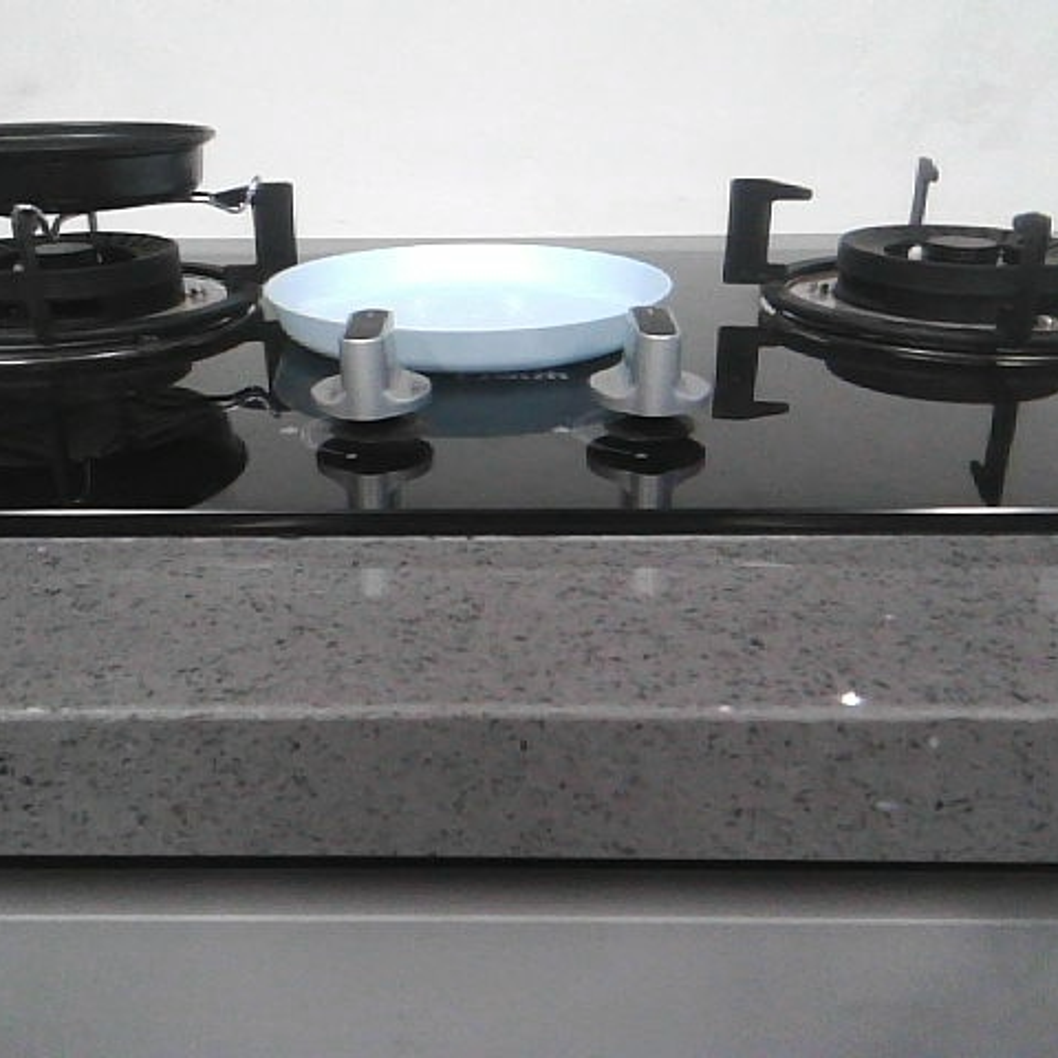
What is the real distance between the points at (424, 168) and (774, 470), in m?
0.35
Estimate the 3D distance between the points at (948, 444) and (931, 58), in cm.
28.0
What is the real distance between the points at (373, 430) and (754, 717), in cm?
17.6
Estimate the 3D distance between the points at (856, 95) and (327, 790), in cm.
68.6
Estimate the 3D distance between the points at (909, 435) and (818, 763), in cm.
66.3
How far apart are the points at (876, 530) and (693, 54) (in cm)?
53.9
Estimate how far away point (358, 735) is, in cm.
23.6
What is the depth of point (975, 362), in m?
0.44
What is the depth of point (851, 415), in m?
0.83
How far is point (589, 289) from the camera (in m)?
0.55
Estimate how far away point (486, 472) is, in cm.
85.9
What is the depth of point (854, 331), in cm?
46.8
